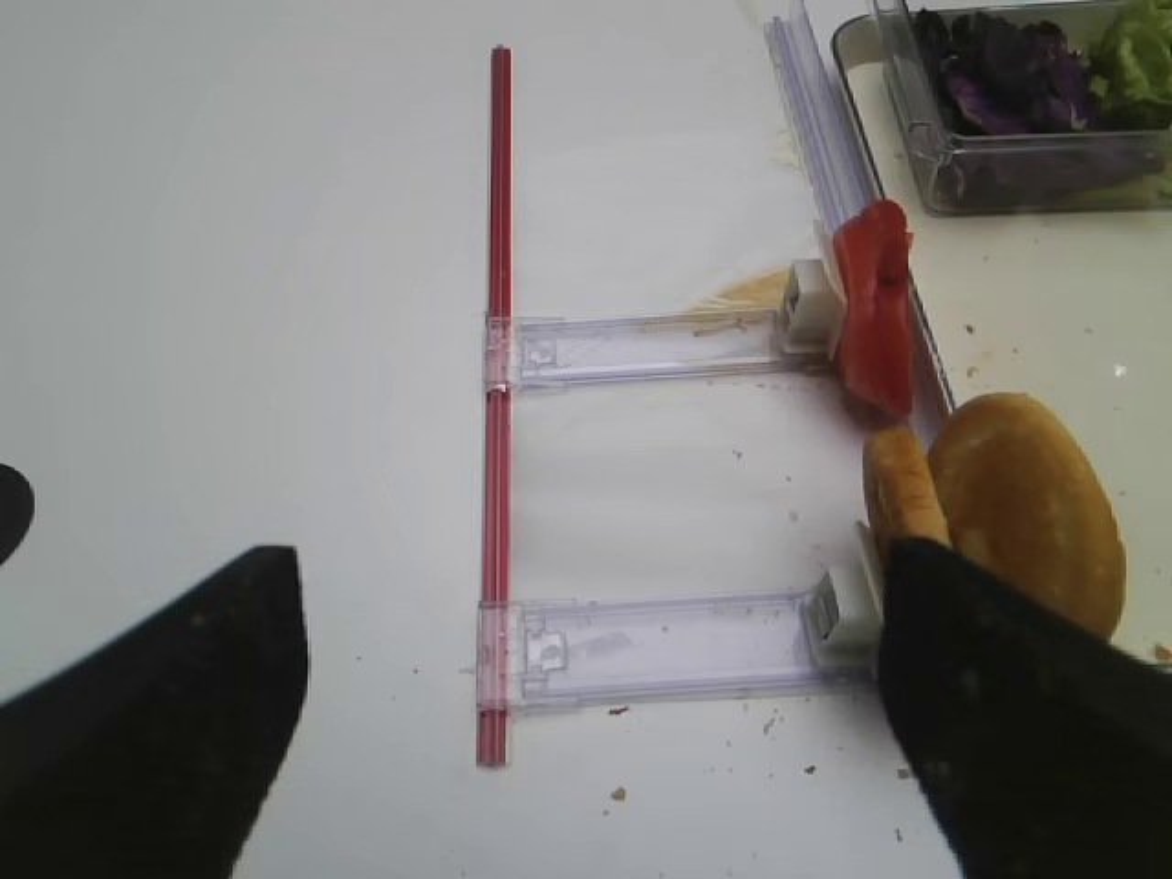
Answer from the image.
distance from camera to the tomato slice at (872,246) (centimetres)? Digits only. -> 35.4
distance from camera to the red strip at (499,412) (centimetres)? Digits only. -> 39.1
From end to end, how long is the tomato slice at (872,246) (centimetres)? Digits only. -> 8.0
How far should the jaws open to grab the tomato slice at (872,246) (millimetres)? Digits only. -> 23
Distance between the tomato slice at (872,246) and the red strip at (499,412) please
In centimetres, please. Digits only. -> 16.9
